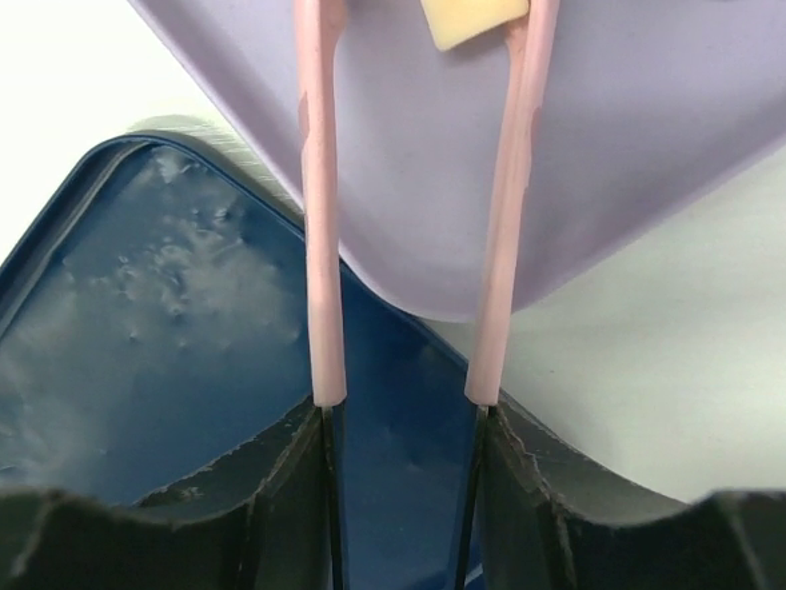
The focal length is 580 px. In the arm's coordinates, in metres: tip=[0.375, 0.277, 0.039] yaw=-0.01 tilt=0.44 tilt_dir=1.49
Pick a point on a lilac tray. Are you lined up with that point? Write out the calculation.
Lilac tray: pixel (694, 79)
Where the gripper would land: (402, 339)
Error right in the picture ≈ 0.072 m
Error up in the picture ≈ 0.073 m
Picture right, in the arm's axes = (cos(yaw), sin(yaw)) = (cos(-0.01), sin(-0.01)) = (1.000, -0.010)
Picture up, in the arm's axes = (-sin(yaw), cos(yaw)) = (0.010, 1.000)
Move = error right × picture right + error up × picture up = 0.072 × (1.000, -0.010) + 0.073 × (0.010, 1.000) = (0.073, 0.072) m
New position = tip + move = (0.375, 0.277) + (0.073, 0.072) = (0.448, 0.349) m
Length of the move = √(0.073² + 0.072²) = 0.103 m
Lined up (within 0.02 m)? 0.103 ≥ 0.02, so no
